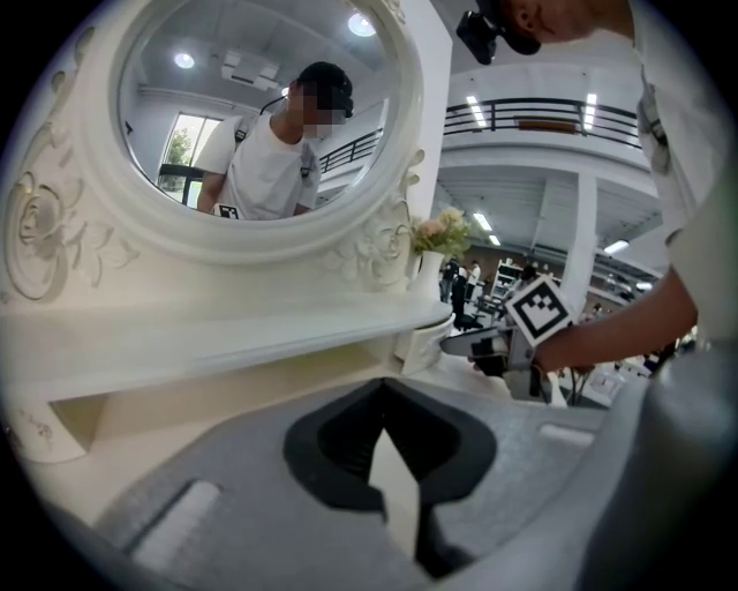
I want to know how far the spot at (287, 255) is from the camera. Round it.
0.20 m from the camera.
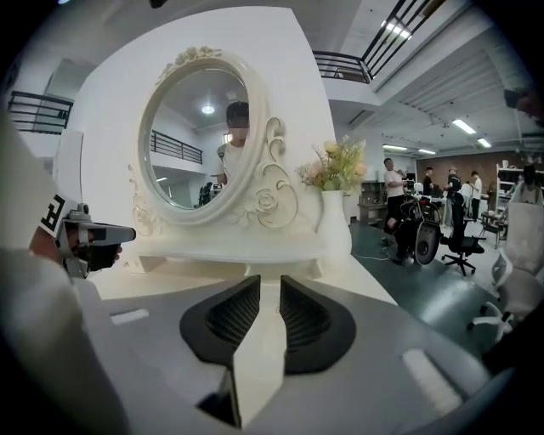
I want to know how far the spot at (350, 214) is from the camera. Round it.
3.31 m from the camera.
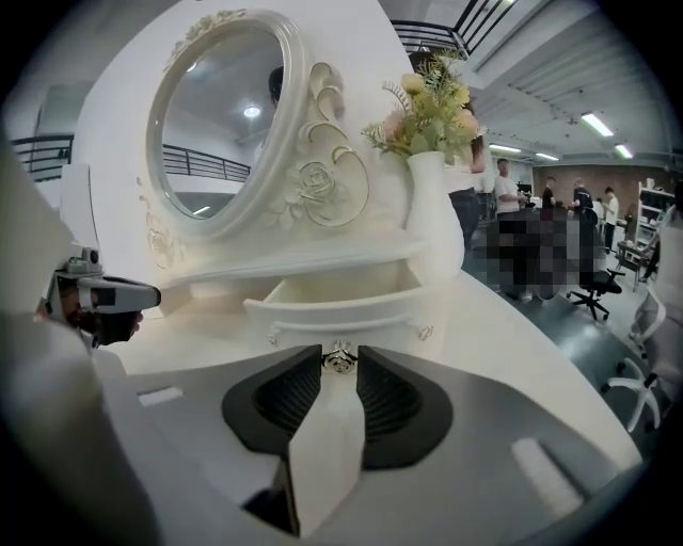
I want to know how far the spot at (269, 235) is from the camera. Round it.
0.30 m from the camera.
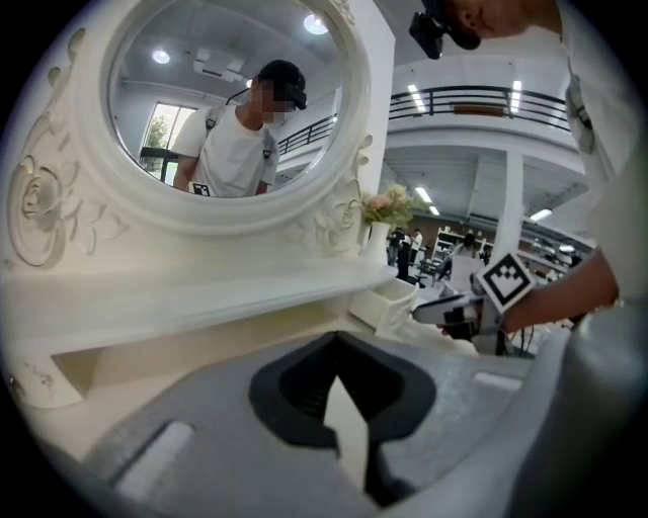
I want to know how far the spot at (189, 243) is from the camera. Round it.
0.16 m from the camera.
